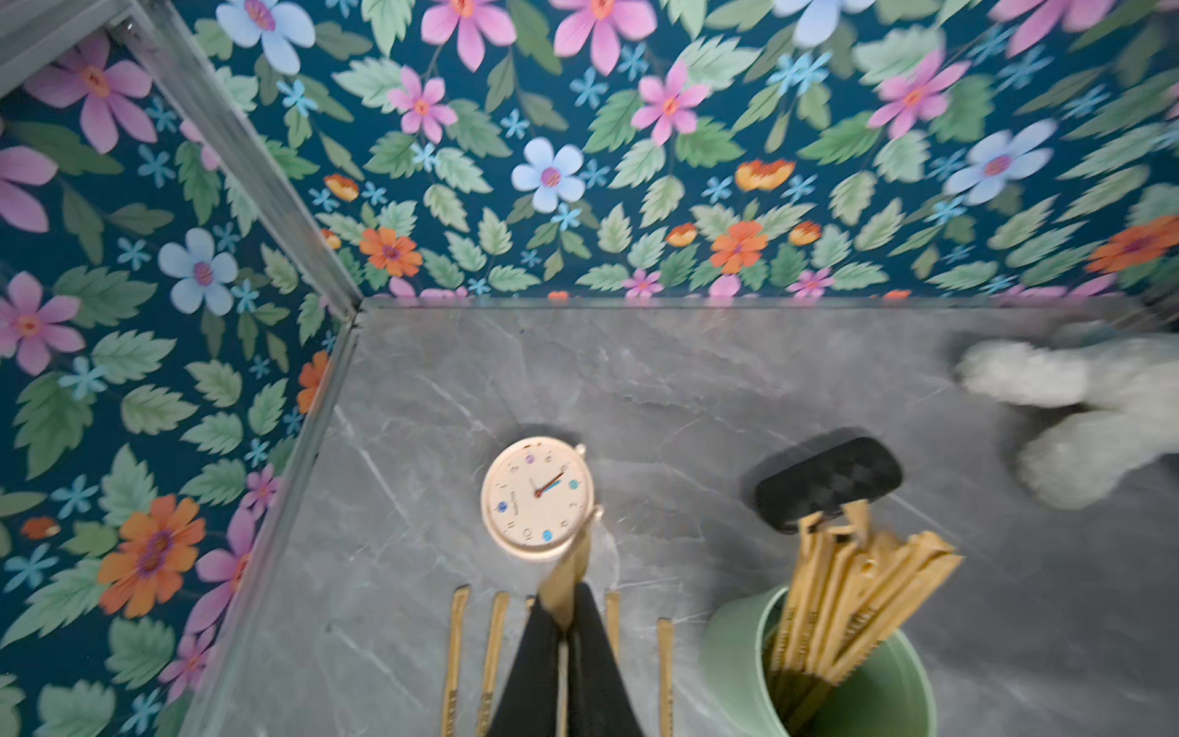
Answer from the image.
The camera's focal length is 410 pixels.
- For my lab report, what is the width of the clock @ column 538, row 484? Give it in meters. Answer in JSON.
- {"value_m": 0.125}
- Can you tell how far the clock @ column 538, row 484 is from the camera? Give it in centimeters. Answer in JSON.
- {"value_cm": 46.5}
